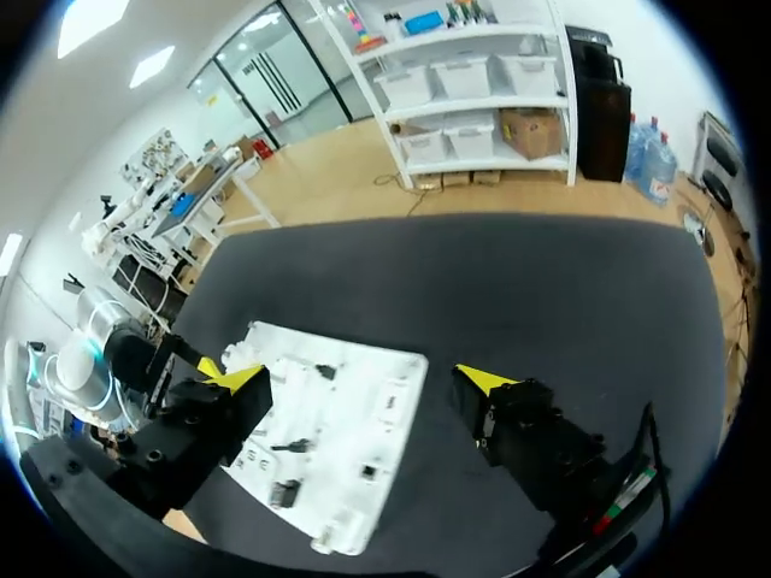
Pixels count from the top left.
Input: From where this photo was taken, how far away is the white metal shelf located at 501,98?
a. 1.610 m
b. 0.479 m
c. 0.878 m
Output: c. 0.878 m
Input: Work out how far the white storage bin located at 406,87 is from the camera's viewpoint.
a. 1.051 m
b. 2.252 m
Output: a. 1.051 m
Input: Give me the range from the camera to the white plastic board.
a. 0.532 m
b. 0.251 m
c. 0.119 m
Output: b. 0.251 m
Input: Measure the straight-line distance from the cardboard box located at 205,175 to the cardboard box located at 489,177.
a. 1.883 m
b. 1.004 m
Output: a. 1.883 m
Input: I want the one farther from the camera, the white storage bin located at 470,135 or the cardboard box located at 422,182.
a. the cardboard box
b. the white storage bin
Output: a. the cardboard box
